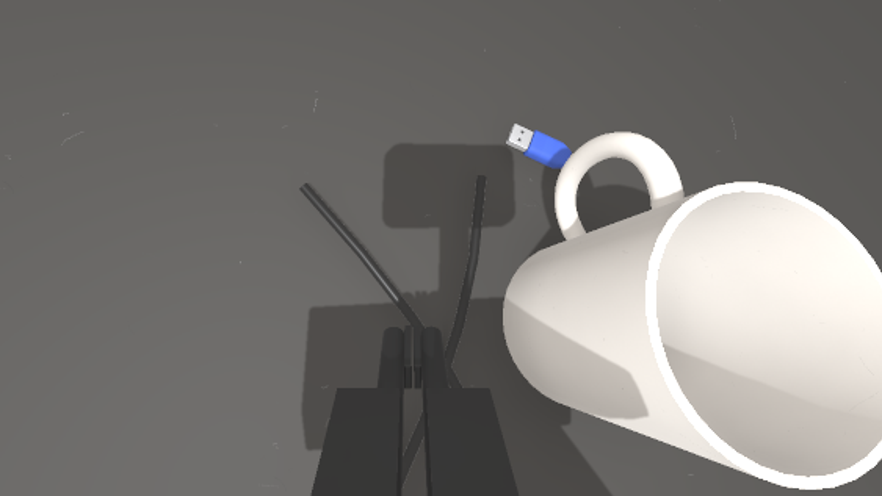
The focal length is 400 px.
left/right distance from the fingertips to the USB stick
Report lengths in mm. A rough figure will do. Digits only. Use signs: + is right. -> +72
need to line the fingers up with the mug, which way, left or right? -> right
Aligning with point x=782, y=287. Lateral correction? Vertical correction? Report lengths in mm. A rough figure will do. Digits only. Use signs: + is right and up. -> +139, +18
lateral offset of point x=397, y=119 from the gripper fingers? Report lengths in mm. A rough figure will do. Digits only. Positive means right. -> -9
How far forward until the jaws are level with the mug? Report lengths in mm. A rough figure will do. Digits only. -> 23
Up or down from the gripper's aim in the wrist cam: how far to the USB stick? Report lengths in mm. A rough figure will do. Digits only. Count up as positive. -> +60
